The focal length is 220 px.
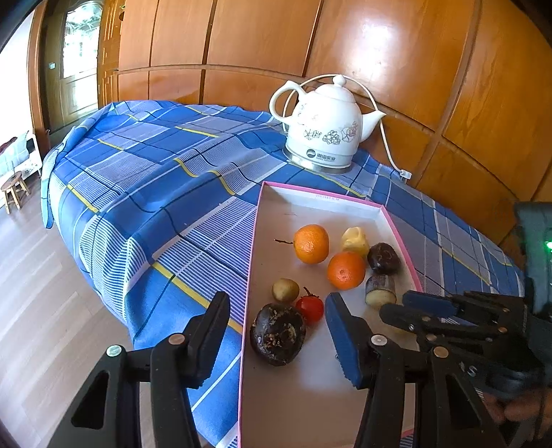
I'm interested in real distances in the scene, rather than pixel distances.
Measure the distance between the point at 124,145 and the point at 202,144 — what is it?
216 millimetres

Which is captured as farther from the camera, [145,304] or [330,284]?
[330,284]

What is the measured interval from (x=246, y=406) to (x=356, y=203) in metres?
0.290

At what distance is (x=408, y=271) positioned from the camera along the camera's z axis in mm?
229

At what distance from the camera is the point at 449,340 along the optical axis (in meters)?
0.086

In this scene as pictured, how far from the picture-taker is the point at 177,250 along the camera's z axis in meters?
0.221

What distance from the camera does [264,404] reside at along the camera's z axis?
0.125 m

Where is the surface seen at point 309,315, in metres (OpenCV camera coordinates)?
(0.029, 0.078, 0.176)

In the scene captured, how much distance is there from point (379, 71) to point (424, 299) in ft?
1.752

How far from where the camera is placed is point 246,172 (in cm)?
36.6

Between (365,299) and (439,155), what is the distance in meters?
0.488

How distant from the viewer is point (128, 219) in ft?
0.776

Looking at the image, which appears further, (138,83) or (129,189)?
(138,83)

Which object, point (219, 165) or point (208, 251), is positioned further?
point (219, 165)

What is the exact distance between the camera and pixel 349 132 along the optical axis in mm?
375

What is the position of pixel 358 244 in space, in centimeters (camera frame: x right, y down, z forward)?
(9.2, 2.2, 23.3)

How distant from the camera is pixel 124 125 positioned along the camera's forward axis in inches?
20.15

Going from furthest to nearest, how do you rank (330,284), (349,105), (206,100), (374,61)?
(206,100) > (374,61) > (349,105) > (330,284)

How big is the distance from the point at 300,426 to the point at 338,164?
1.400 feet

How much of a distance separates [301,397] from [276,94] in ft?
1.575

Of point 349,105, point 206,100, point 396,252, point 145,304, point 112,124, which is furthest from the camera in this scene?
point 206,100

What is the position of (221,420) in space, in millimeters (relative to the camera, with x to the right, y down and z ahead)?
(-44, 155, 119)

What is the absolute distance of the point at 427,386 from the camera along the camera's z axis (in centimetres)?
4.7
